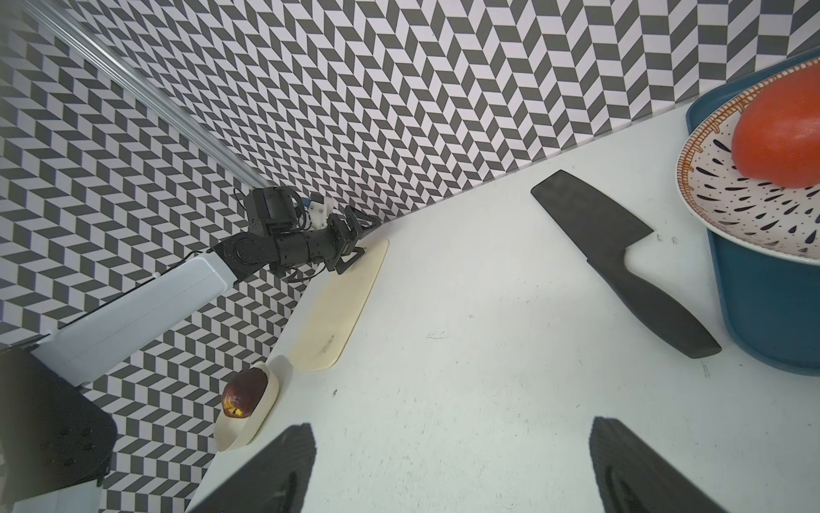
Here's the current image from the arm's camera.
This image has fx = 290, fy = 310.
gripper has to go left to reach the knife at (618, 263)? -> Nope
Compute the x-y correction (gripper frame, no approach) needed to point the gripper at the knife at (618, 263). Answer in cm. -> In the tool frame, pointing the fingers straight at the knife at (618, 263) calls for a shift of 19.3 cm to the right and 4.0 cm down.
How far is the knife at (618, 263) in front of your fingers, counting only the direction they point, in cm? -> The forward distance from the fingertips along the approach axis to the knife at (618, 263) is 18.8 cm.
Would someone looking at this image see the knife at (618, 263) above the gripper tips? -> Yep.
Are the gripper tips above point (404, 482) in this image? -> Yep.
